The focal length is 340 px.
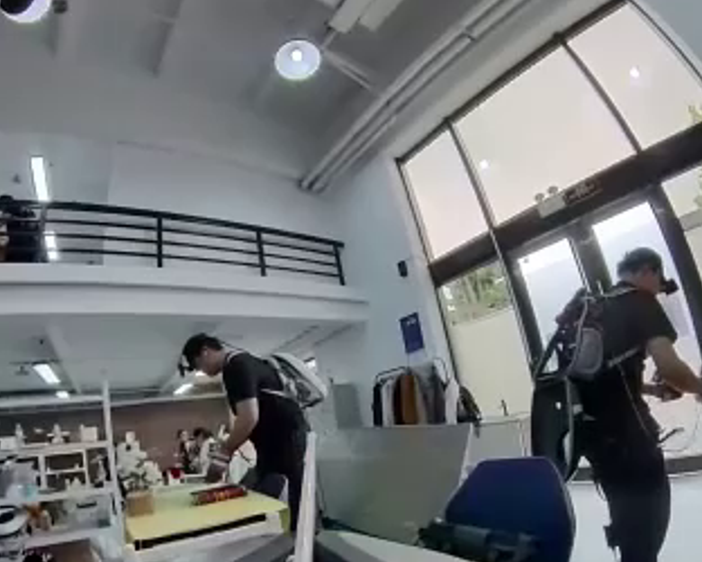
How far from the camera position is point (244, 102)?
514.5 centimetres

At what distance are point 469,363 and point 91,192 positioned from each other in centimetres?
623.3

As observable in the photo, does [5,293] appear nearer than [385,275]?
Yes

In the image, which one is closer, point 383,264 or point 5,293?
point 5,293

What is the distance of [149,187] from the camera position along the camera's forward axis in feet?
12.921

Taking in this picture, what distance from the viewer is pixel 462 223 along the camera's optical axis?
4223 millimetres

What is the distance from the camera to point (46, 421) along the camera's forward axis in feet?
13.926

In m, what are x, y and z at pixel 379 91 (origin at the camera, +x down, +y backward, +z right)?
(-2.618, -4.619, 0.412)

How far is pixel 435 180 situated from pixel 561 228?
6.102ft

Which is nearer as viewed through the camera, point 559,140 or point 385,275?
point 559,140

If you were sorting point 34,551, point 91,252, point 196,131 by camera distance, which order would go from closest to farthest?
1. point 34,551
2. point 91,252
3. point 196,131

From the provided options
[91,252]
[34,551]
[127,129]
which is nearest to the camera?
[34,551]

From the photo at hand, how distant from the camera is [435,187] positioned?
463.3 cm

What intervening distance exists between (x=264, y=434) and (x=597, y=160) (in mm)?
3812

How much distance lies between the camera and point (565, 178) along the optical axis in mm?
3298

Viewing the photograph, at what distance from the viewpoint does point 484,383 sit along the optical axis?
361.0cm

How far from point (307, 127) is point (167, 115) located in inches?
89.76

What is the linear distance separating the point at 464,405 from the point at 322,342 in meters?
2.804

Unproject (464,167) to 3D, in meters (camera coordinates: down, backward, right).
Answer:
(-1.442, -4.268, 1.407)

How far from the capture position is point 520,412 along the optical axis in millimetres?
3208

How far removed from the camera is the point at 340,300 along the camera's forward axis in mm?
4591

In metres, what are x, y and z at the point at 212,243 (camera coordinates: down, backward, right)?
(-0.502, -4.024, -1.671)

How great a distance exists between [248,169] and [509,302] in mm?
4043
